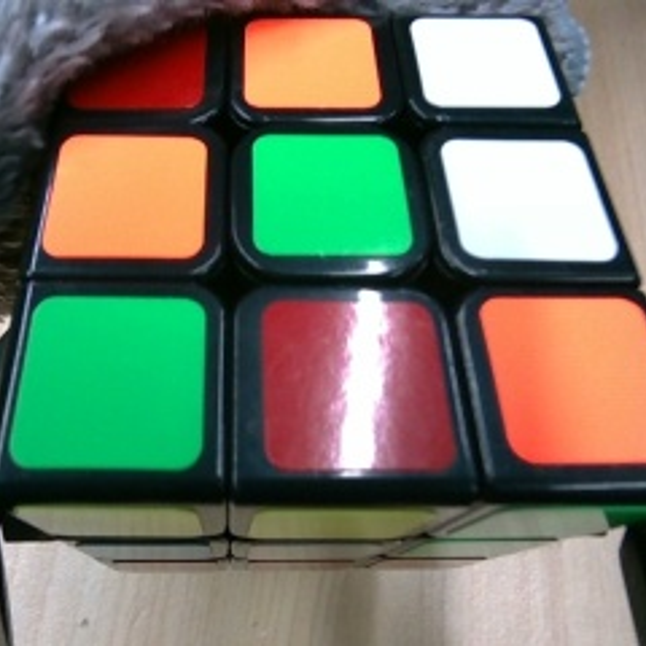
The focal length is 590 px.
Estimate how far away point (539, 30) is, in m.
0.09
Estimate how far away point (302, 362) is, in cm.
6.3
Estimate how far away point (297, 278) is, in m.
0.07
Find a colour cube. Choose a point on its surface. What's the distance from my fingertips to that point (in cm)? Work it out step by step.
Where the fingertips would meet: pixel (299, 333), depth ≈ 11.2 cm
Colour cube: pixel (340, 375), depth ≈ 6.2 cm
Ahead = object depth − fingertip depth = 6.2 − 11.2 = -5.0 cm
Right of the fingertips ≈ 0.0 cm
Down from the fingertips ≈ 0.4 cm
Total distance = √(ahead² + right² + down²) = √((-5.0)² + 0.0² + 0.4²) = 5.0 cm
